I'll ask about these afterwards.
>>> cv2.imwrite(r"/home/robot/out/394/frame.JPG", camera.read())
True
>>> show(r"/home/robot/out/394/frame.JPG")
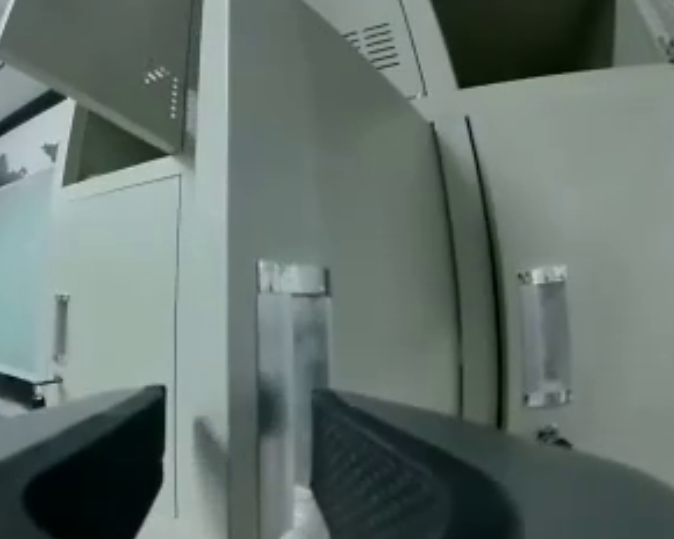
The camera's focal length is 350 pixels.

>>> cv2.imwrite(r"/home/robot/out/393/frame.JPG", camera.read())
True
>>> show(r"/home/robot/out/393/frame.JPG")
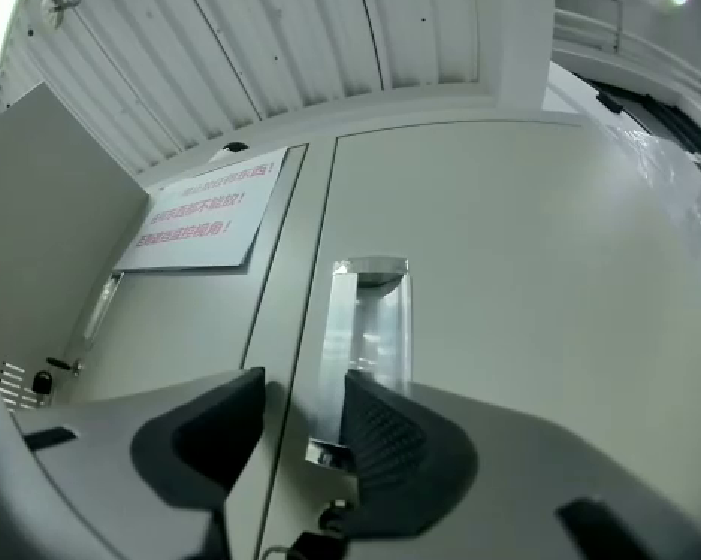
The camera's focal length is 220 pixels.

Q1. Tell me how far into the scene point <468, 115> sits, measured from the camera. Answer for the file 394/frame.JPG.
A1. 32.1 cm.

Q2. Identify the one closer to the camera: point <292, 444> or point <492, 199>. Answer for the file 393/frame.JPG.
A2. Point <292, 444>.

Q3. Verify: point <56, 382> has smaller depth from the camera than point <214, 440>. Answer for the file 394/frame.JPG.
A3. Nope.

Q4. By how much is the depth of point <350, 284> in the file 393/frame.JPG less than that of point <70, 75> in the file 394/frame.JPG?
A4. 9.4 cm.

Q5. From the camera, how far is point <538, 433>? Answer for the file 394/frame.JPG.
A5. 27.9 cm.

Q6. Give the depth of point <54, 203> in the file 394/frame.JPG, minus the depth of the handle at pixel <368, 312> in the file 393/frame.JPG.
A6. 32.0 cm.

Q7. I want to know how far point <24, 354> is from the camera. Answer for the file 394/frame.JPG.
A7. 146.0 cm.

